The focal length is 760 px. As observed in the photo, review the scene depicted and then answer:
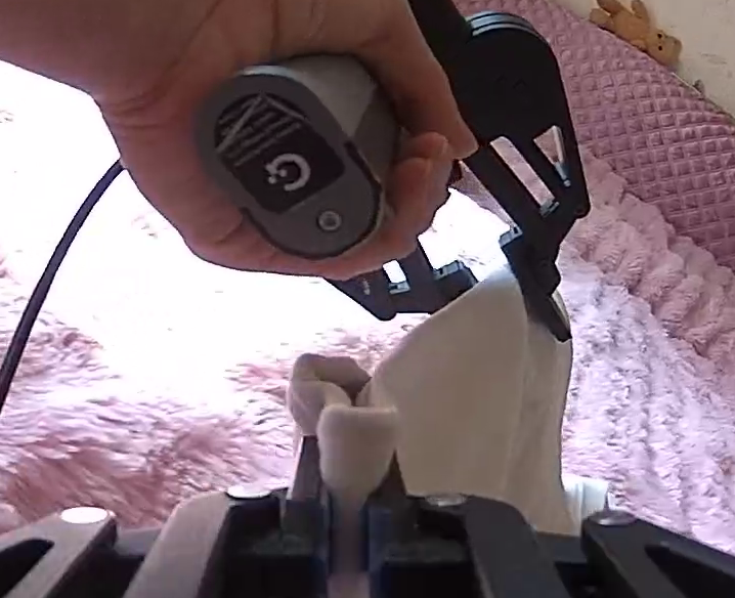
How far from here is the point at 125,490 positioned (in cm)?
24.4

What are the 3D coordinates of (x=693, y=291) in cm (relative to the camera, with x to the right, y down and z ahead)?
(67.1, -1.3, 149.3)

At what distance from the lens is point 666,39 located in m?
2.03

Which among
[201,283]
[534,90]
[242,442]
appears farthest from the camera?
[201,283]

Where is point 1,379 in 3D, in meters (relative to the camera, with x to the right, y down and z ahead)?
(-0.128, 0.029, 0.249)

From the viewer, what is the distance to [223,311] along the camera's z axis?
15.53 inches

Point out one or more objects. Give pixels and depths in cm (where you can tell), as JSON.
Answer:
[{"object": "teddy bear", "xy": [635, 15], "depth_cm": 204.0}, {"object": "black cable", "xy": [19, 340]}, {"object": "garment", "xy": [481, 399]}, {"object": "purple quilted headboard", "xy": [717, 164], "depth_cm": 183.2}]

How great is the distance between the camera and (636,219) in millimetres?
1708

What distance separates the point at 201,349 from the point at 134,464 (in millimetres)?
100

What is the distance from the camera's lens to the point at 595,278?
4.539 feet

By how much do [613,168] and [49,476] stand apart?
72.84 inches

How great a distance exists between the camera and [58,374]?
274mm

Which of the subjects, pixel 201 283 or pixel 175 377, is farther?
pixel 201 283

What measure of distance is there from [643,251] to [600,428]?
1.01 metres

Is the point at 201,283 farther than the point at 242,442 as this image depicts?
Yes

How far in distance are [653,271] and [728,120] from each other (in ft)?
2.23

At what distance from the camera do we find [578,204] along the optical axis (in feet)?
0.75

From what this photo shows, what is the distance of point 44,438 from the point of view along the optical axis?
0.787 ft
